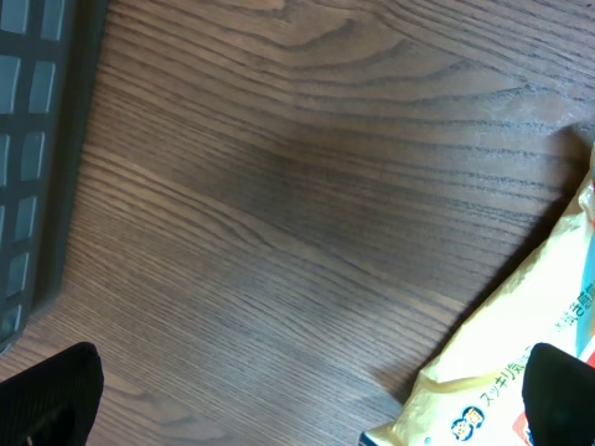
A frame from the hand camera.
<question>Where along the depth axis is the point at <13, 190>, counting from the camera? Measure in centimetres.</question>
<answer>20.7</answer>
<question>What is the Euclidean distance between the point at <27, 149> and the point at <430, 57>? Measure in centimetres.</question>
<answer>21.2</answer>
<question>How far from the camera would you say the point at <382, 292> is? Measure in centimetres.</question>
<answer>24.0</answer>
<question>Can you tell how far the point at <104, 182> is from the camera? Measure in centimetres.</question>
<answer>26.8</answer>
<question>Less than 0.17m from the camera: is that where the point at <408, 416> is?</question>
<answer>Nope.</answer>
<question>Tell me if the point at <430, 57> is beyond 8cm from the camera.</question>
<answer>Yep.</answer>
